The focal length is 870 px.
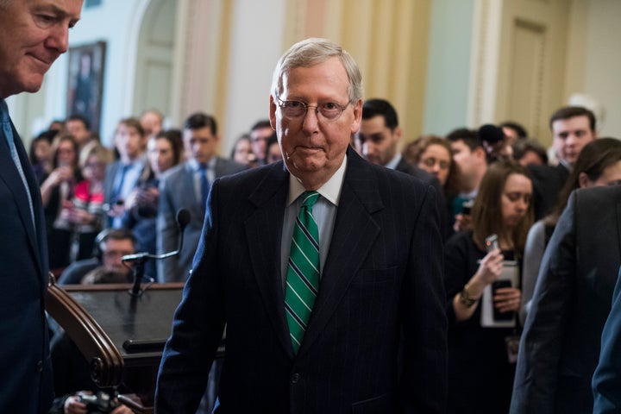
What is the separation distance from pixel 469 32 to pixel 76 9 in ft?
19.5

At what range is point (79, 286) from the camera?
9.47 feet

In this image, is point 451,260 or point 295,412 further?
point 451,260

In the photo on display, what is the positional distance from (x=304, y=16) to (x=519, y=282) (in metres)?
4.71

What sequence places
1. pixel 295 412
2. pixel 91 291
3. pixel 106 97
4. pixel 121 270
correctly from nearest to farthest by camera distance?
pixel 295 412
pixel 91 291
pixel 121 270
pixel 106 97

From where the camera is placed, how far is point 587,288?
2561 mm

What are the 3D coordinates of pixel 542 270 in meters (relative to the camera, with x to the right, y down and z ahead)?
(0.71, 0.19, 2.68)

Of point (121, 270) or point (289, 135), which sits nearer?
point (289, 135)

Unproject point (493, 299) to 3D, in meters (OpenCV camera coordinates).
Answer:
(0.77, 0.39, 3.69)

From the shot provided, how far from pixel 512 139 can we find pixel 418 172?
178cm

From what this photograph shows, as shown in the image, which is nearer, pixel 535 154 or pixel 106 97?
pixel 535 154

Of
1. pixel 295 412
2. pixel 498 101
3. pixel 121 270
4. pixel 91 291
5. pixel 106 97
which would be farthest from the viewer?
pixel 106 97

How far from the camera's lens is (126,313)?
2693 millimetres

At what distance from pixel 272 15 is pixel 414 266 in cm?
647

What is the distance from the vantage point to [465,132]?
5.45 m

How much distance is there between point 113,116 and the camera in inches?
501

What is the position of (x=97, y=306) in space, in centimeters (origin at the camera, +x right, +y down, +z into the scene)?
(-66, 31, 271)

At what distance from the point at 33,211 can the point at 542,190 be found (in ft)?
10.3

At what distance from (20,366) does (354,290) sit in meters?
0.77

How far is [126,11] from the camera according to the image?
1257 cm

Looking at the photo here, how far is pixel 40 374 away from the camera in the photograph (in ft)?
6.66

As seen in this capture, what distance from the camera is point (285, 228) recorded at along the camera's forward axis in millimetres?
2125

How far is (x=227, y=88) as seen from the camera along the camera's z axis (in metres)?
8.62
